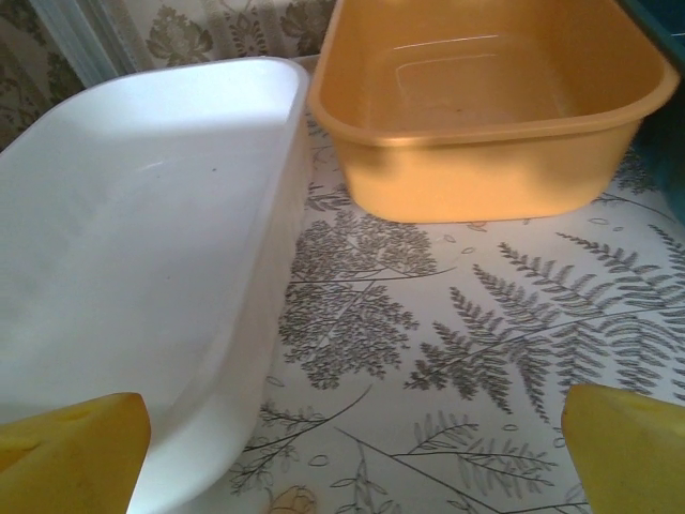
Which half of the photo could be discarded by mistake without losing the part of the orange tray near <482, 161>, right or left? Left
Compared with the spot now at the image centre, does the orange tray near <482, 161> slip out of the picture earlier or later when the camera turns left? Earlier
